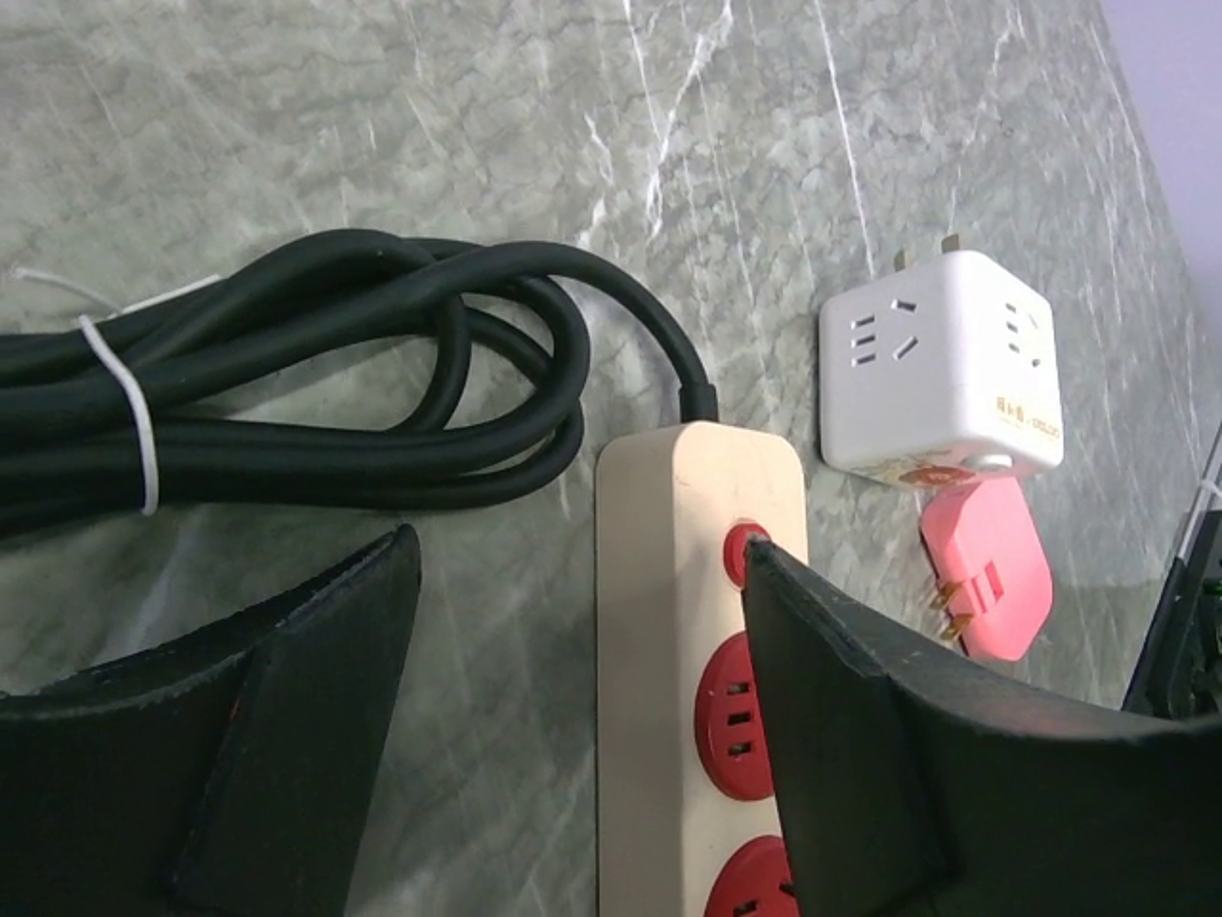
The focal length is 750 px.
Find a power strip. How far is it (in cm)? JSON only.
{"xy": [690, 491], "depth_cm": 16.7}
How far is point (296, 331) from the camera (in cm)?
13.4
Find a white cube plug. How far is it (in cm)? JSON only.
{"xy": [940, 390], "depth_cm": 20.8}
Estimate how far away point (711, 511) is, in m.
0.169
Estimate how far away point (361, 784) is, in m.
0.118
